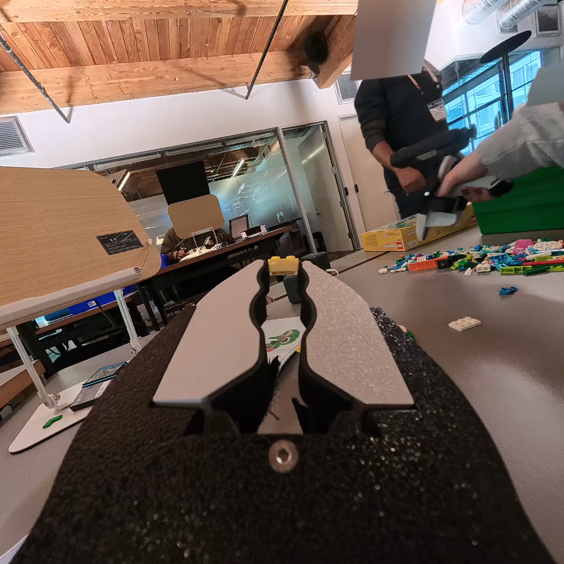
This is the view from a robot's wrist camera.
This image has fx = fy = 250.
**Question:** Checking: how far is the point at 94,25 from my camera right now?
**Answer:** In camera coordinates, the point at 94,25 has a depth of 9ft.

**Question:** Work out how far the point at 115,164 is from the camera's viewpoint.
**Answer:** In this image, the depth of the point at 115,164 is roughly 11ft.

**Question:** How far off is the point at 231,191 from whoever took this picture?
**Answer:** From the look of it, the point at 231,191 is 13ft from the camera.

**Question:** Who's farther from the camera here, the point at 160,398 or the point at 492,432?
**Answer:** Looking at the point at 160,398 and the point at 492,432, the one further back is the point at 492,432.

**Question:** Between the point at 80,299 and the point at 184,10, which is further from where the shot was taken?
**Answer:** Looking at the point at 184,10 and the point at 80,299, the one further back is the point at 184,10.

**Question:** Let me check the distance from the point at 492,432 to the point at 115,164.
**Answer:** Taking depth into account, the point at 492,432 and the point at 115,164 are 14ft apart.

